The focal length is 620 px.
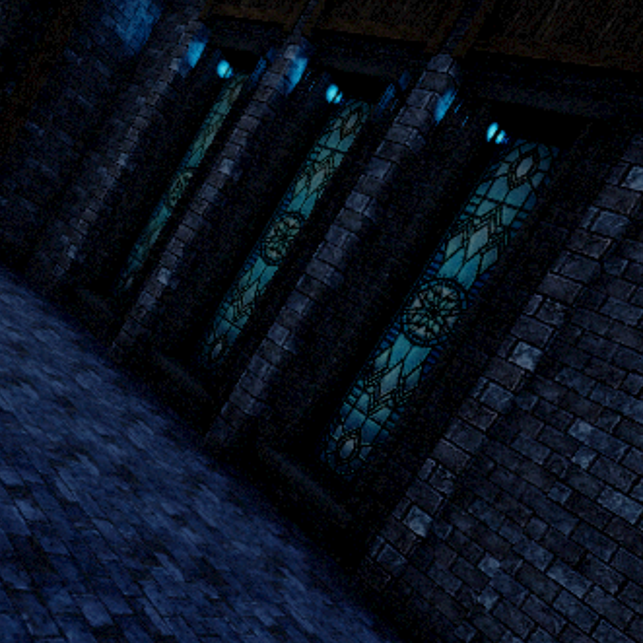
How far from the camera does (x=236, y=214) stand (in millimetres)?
10080

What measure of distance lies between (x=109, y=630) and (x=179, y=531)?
1.84m

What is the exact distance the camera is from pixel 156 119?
12318 millimetres

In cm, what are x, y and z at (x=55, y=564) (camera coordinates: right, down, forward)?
(-163, 149, 362)

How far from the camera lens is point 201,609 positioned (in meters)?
4.04

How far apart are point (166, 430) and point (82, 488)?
3.06 metres

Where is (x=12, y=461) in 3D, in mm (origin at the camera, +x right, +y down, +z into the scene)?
(-2355, 1092, 4664)

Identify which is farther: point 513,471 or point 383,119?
point 383,119

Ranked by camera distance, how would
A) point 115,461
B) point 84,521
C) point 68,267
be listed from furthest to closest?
point 68,267 > point 115,461 > point 84,521

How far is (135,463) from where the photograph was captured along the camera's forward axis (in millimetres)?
6114

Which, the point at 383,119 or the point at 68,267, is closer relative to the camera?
the point at 383,119

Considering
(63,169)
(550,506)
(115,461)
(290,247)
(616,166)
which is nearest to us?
(550,506)

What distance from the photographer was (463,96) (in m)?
8.25

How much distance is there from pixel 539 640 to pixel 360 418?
10.8 ft

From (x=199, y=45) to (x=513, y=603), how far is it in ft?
36.2

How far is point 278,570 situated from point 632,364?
371cm

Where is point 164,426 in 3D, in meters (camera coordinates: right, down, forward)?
(-2.06, 1.42, 8.06)

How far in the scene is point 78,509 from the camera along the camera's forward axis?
4.48 meters

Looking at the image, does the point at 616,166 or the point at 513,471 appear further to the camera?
the point at 616,166

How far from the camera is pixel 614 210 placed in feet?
20.2

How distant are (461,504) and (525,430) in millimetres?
946

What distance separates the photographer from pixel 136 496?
17.5 ft

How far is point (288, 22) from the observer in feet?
34.5
